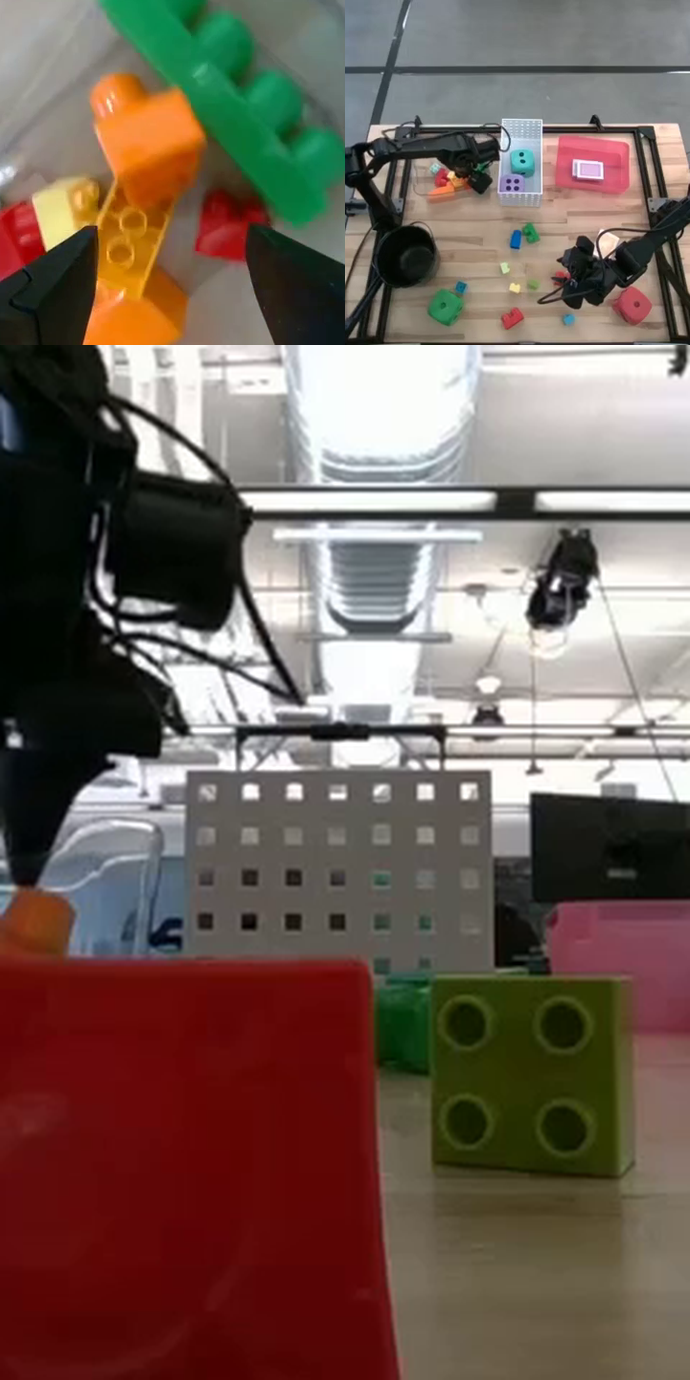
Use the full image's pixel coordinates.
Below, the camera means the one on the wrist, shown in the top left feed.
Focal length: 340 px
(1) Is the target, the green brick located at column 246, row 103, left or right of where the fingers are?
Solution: right
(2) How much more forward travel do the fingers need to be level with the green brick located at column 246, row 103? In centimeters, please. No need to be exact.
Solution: ~4 centimeters
